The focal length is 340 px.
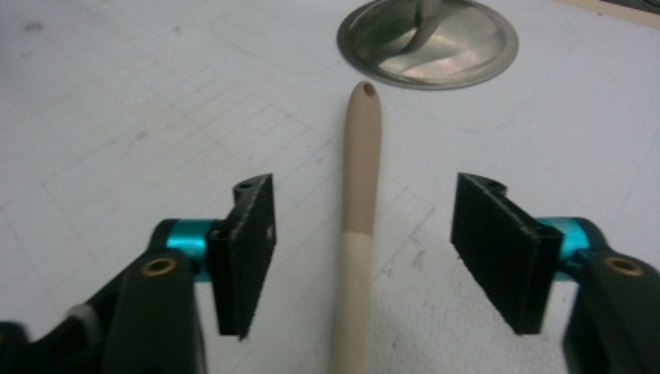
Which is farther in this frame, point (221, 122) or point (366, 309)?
point (221, 122)

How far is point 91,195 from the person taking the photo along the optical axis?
0.204m

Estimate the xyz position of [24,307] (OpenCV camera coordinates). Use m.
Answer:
(-0.150, 0.059, 0.165)

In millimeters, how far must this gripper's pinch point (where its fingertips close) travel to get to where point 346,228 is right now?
62

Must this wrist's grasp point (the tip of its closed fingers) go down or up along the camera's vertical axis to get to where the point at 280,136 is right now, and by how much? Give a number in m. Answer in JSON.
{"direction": "up", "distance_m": 0.040}

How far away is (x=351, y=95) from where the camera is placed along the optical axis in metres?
0.232

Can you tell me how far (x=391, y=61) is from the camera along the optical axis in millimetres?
258

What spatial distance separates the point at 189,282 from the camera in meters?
0.061

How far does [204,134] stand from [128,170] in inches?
2.06

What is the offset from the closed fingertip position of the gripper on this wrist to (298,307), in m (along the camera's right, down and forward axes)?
(-0.023, 0.049, 0.044)

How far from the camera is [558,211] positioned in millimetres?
178

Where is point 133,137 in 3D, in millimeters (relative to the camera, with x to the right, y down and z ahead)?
(-136, -34, 233)

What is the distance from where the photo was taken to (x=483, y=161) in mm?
201

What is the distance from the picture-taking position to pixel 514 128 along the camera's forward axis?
21.6cm

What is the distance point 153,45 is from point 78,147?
4.98 inches

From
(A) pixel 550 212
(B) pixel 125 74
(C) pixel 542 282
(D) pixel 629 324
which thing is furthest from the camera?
(B) pixel 125 74

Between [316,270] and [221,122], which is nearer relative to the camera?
[316,270]

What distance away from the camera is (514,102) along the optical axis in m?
0.231

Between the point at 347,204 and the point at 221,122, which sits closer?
the point at 347,204

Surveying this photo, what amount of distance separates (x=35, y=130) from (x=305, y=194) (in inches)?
8.32

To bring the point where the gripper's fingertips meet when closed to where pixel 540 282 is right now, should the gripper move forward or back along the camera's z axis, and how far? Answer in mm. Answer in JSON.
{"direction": "back", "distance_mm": 42}

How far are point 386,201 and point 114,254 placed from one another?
0.149 metres

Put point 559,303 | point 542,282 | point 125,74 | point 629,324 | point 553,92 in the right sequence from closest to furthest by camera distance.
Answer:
point 629,324 < point 542,282 < point 559,303 < point 553,92 < point 125,74

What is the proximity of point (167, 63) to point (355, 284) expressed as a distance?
0.819ft

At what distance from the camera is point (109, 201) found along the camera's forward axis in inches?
7.90

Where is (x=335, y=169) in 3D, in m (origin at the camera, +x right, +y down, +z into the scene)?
(0.003, -0.010, 0.204)

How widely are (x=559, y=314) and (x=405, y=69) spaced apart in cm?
18.3
